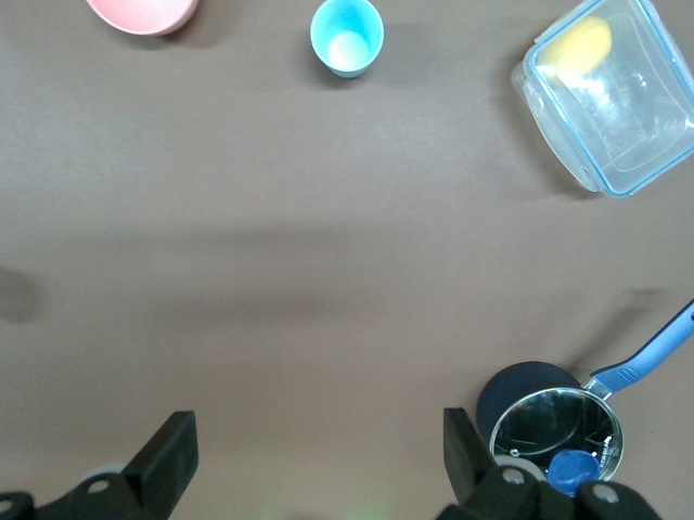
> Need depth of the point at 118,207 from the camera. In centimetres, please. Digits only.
57.1
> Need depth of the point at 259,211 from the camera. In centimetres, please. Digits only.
56.8
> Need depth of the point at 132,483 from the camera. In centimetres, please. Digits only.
11.1
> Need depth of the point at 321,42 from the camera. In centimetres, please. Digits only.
48.5
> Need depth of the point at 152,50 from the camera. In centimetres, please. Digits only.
52.7
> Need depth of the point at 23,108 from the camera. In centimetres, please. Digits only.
54.5
